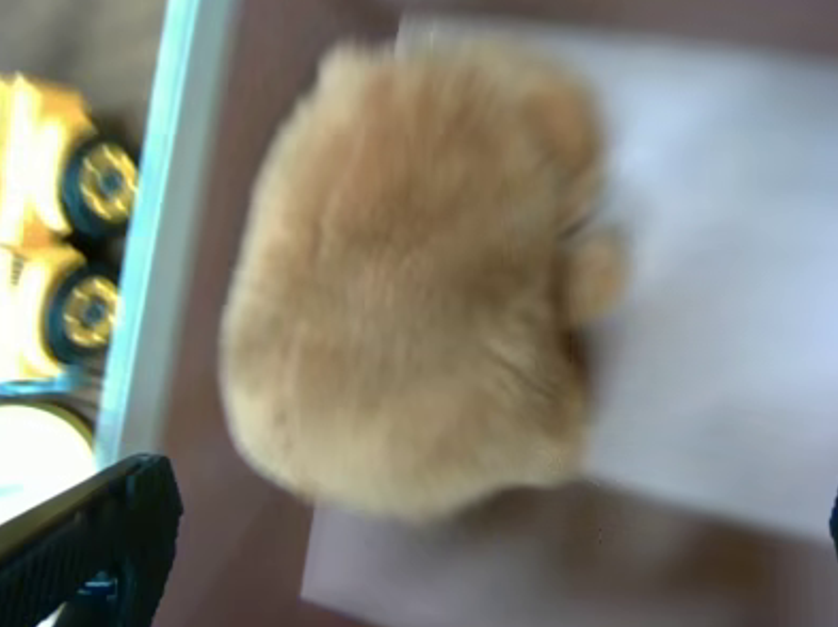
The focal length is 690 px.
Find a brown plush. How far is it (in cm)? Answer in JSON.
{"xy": [423, 267], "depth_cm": 13.0}
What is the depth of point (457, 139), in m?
0.134
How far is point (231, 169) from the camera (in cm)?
14.6
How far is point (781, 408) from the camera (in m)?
0.187
